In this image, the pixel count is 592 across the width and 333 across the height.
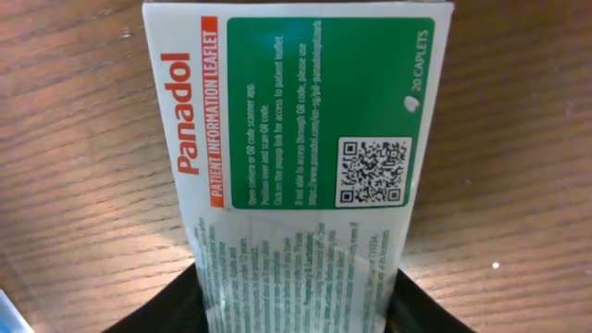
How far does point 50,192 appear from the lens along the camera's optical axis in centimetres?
9.4

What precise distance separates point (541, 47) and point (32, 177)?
146 millimetres

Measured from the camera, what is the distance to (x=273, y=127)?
0.199 ft

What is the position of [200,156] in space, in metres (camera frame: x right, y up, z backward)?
(-0.020, 0.002, -0.063)

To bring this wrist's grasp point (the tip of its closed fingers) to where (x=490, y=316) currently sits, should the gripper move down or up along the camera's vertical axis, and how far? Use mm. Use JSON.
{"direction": "down", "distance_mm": 18}

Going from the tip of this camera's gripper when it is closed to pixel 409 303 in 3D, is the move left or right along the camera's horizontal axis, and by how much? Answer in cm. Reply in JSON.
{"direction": "right", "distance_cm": 2.6}

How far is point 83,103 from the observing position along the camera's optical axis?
83 mm

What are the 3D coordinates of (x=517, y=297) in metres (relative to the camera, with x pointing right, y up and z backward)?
(0.075, -0.044, -0.100)

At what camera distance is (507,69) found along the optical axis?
0.244 ft

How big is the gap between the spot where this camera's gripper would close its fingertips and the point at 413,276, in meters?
0.040

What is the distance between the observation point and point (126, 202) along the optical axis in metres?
0.094

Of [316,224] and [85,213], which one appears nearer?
[316,224]

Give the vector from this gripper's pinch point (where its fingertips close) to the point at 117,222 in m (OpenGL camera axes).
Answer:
(-0.057, 0.016, -0.002)

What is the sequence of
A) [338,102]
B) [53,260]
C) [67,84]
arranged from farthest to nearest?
1. [53,260]
2. [67,84]
3. [338,102]

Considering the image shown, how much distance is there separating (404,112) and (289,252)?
40 mm

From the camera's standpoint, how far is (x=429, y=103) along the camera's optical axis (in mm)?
61

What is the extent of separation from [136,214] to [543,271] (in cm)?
13.2

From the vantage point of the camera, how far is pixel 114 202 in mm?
94

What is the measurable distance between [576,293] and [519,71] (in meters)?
0.079

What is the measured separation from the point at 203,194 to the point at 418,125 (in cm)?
4.8

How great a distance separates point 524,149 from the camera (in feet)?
0.268

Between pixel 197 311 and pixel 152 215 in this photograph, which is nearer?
pixel 197 311

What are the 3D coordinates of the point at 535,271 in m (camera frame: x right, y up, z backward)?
(0.078, -0.034, -0.096)

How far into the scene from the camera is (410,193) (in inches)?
2.62

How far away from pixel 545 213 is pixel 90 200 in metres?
0.139

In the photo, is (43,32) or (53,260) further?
(53,260)

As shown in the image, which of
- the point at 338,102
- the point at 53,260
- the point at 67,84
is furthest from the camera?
the point at 53,260
